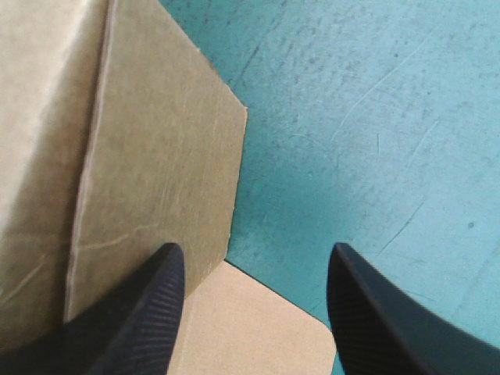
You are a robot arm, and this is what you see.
Distance from the end of the fingers to the cover at (255,328), please.
Answer:
Estimated at 15.8 cm.
